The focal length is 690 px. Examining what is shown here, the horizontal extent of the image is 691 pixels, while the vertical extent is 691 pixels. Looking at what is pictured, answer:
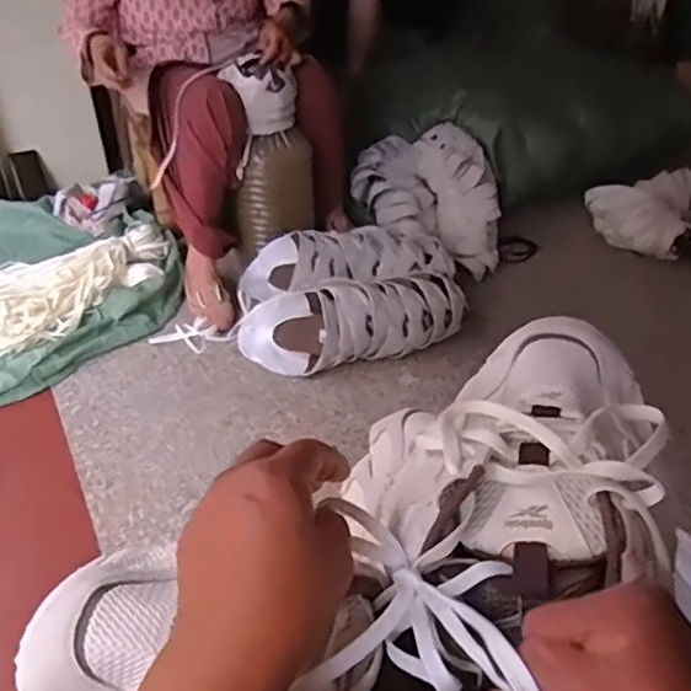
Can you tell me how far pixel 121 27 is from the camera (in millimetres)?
1544

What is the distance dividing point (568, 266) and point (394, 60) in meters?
1.136

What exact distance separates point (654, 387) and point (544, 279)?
1.176ft

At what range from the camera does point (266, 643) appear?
0.265 meters

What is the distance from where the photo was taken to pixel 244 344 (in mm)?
1401

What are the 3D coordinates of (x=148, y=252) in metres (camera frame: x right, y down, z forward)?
(-0.448, -0.211, 1.568)

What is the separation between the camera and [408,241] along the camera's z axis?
60.27 inches

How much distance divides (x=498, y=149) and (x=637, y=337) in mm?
569

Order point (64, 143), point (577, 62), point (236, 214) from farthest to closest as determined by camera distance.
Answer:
1. point (64, 143)
2. point (577, 62)
3. point (236, 214)

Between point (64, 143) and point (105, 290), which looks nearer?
point (105, 290)

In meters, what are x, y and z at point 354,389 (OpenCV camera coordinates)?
(0.018, 0.084, 1.332)

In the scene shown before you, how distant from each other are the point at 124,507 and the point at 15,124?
1246mm

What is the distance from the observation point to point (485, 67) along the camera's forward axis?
1.859 meters

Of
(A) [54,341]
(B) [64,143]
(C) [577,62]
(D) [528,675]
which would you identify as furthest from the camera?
(B) [64,143]

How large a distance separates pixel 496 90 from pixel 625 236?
520 millimetres

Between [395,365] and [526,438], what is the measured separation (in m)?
1.024

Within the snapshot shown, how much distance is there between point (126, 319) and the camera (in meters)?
1.458

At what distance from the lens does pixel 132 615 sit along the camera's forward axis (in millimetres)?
350

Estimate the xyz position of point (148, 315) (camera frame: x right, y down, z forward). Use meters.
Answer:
(-0.421, -0.064, 1.472)

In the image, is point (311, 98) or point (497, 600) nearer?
point (497, 600)

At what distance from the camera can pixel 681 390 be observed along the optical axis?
1.450 metres

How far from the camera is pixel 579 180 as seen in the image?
1.847 metres
